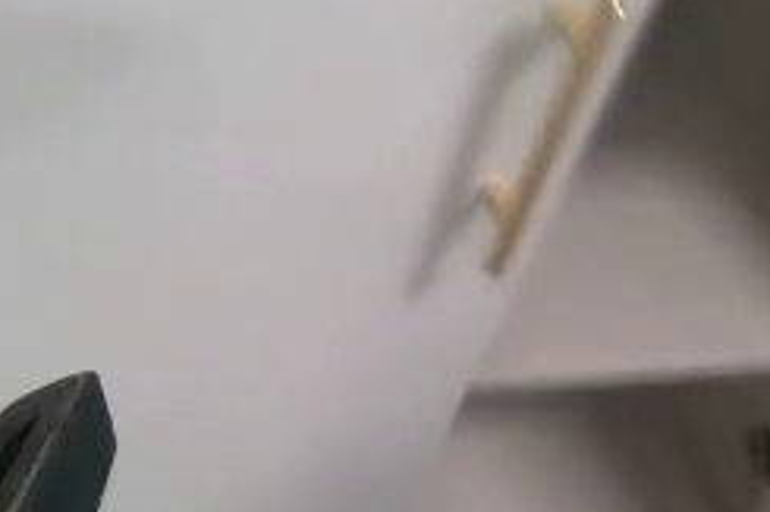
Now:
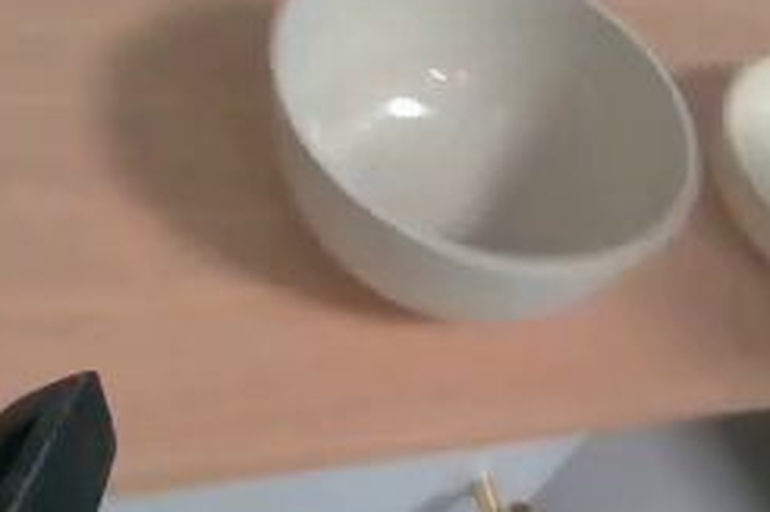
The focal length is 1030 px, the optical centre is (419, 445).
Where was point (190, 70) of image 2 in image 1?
out of view
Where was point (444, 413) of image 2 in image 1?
out of view
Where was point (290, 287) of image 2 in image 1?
out of view
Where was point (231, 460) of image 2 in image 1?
out of view
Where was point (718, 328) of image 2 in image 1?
out of view
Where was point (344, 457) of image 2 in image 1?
out of view
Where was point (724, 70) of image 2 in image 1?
out of view
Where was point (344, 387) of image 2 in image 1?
out of view
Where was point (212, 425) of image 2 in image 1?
out of view
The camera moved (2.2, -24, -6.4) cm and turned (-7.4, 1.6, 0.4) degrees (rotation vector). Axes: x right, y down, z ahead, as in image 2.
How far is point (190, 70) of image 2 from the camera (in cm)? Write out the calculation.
In image 1: out of view, so can't triangulate
Depth by eye ≈ 35.5 cm
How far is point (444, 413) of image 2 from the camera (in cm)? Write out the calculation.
In image 1: out of view, so can't triangulate
Depth by eye ≈ 31.1 cm
